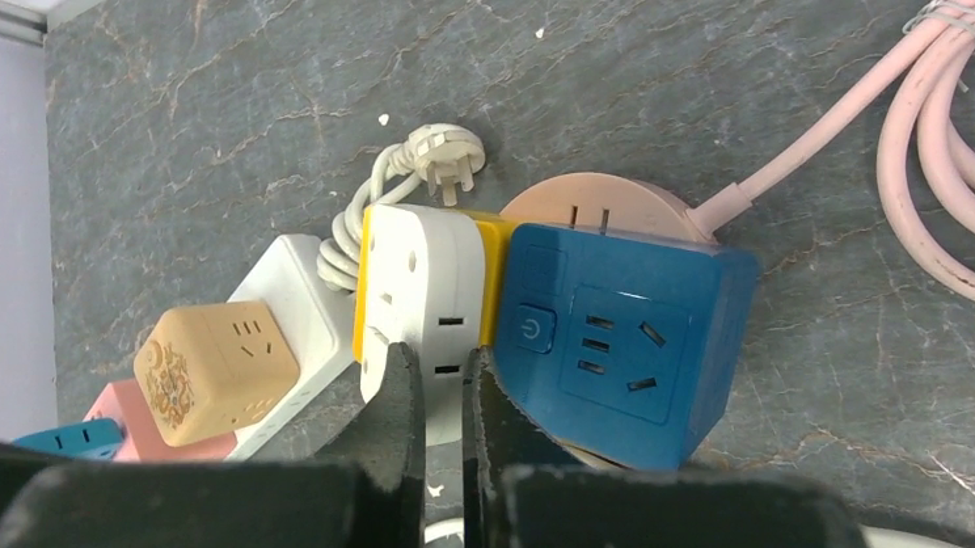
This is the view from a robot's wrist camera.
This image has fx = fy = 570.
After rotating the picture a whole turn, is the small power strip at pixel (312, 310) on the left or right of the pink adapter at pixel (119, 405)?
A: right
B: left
A
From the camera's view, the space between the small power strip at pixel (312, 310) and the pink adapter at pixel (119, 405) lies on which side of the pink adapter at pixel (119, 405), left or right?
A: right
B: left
A
